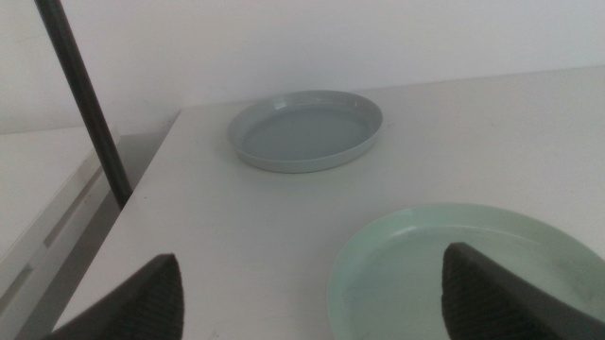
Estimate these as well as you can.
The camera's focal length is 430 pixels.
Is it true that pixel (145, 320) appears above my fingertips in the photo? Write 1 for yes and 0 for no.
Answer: 0
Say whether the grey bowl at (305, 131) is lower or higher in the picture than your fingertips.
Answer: higher
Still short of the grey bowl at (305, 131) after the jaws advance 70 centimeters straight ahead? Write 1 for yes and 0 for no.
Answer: 0
